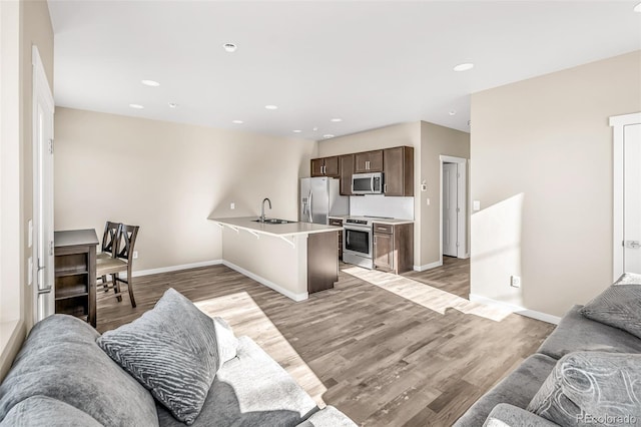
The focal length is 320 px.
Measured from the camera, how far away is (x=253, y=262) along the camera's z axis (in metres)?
4.91

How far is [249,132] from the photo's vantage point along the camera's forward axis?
6.22 meters

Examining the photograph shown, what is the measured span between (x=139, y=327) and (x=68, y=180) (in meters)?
4.42

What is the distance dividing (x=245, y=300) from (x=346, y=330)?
147 cm

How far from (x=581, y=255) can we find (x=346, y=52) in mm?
2947

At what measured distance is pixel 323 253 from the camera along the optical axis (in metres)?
4.30

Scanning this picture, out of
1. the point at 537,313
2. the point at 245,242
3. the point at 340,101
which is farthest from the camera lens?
the point at 245,242

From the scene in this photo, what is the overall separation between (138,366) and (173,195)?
4.74m

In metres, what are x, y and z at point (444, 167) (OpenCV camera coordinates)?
(2.58, -0.95, 6.57)

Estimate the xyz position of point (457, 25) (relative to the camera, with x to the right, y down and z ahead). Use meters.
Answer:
(1.02, -1.40, 2.35)

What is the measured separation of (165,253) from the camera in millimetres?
5355

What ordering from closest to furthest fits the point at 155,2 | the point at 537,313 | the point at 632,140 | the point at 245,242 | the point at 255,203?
the point at 155,2, the point at 632,140, the point at 537,313, the point at 245,242, the point at 255,203

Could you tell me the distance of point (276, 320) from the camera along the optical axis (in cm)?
334

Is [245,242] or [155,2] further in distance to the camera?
[245,242]

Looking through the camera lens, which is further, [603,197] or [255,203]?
[255,203]

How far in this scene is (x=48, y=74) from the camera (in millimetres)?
2184

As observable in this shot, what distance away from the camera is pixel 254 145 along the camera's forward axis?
249 inches

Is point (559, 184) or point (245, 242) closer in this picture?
point (559, 184)

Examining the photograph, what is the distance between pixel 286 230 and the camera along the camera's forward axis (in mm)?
4043

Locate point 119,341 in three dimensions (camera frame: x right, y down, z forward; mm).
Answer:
(-751, 478, 1181)

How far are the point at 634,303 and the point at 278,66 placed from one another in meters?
3.23

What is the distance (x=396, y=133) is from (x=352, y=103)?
5.32 ft

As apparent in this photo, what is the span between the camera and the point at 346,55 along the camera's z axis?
284 centimetres
